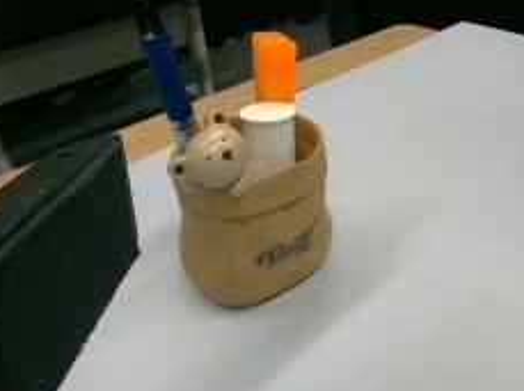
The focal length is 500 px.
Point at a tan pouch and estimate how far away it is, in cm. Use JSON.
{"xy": [257, 236], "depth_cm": 23.8}
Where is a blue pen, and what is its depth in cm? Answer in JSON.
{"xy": [156, 40], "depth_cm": 19.2}
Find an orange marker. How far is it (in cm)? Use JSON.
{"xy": [273, 46], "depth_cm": 24.0}
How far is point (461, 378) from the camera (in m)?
0.224
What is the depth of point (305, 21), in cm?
276.6
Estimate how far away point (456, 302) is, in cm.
26.0
